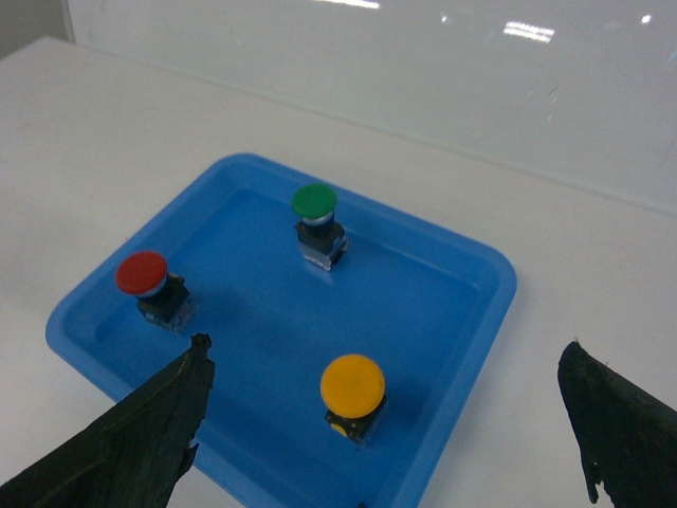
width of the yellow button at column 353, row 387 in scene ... 3.7 cm
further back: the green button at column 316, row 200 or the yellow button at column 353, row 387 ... the green button
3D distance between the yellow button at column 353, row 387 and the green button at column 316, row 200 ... 15.7 cm
